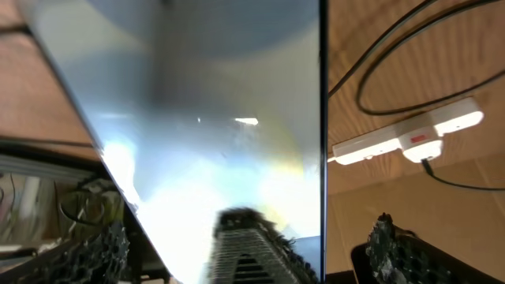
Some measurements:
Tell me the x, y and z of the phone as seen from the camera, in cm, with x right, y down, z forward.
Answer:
(-1.6, -1.8, 6.8)
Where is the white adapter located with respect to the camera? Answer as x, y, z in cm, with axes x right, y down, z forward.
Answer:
(22.6, -1.0, 36.0)
